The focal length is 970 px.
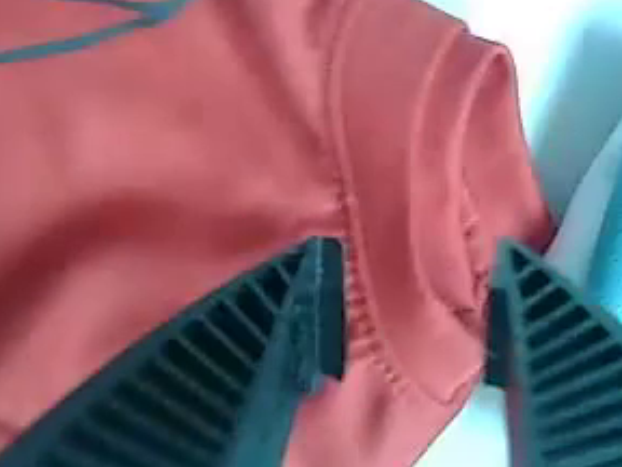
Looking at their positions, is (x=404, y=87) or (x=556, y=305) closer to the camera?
(x=556, y=305)

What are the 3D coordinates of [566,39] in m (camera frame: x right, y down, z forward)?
(0.057, -0.043, 0.211)

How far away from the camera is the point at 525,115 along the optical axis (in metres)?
0.215

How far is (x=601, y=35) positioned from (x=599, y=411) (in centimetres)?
13.5

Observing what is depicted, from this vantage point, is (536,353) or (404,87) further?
(404,87)

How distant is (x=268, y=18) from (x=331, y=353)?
0.094 meters

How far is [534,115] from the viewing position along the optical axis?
21.5 cm

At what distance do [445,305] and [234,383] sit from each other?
0.116 m

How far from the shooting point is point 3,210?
0.213m

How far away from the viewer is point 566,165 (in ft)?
0.712

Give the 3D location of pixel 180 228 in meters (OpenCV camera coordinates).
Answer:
(-0.028, -0.001, 0.211)

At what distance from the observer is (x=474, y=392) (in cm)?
23.0

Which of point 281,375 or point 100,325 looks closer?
point 281,375

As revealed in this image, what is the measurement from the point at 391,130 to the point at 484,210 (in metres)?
0.031

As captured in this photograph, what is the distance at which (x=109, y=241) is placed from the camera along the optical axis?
0.699 ft

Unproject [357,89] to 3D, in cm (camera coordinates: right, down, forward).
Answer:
(0.9, -3.0, 20.0)

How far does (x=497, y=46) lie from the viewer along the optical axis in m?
0.203

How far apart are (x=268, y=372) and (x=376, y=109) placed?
100 millimetres

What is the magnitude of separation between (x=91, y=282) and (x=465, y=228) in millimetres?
81

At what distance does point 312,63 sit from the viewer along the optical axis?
0.661 feet

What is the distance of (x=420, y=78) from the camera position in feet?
0.653
